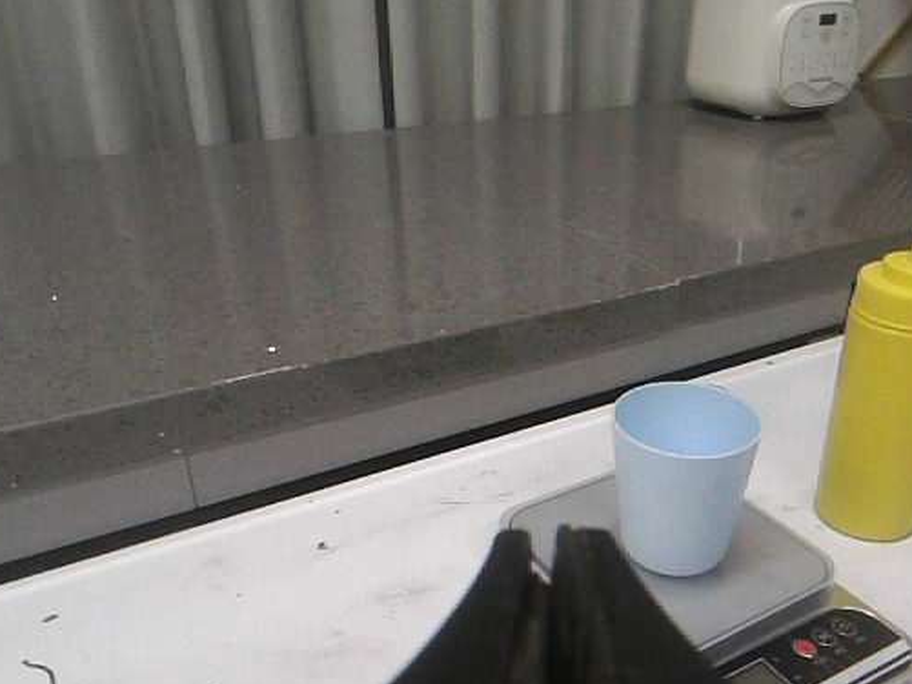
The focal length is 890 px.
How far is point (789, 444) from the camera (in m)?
0.668
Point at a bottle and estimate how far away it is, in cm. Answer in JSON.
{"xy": [911, 299], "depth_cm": 49.2}
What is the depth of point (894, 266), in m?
0.505
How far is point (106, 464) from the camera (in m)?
0.522
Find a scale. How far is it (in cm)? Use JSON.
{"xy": [801, 648], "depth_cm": 45.0}
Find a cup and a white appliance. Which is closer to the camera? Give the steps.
Cup: at (685, 435), depth ≈ 48.5 cm
White appliance: at (769, 53), depth ≈ 119.4 cm
Depths: 48.5 < 119.4
Answer: cup
